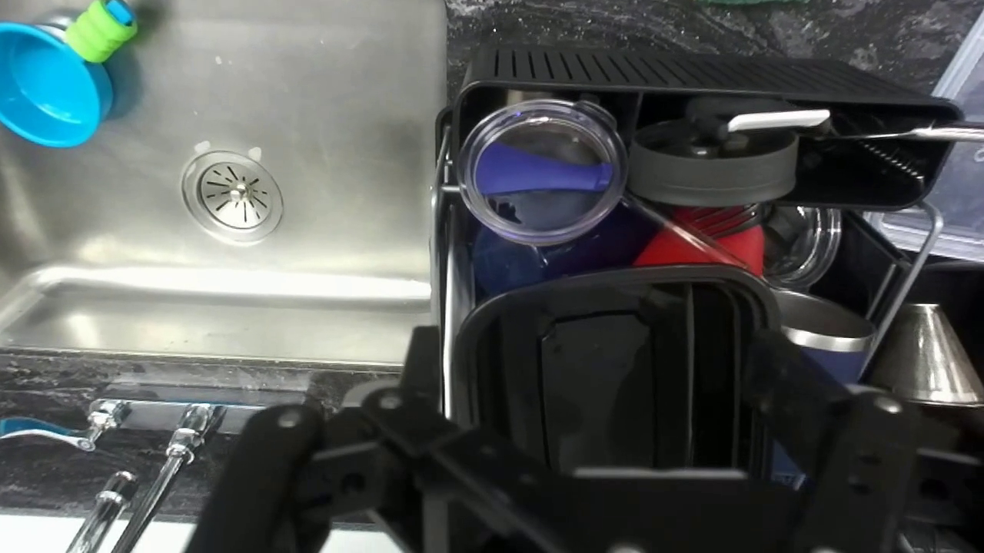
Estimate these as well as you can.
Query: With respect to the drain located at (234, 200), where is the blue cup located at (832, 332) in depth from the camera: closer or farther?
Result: Closer
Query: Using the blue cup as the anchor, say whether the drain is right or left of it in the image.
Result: Left
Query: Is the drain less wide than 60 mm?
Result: No
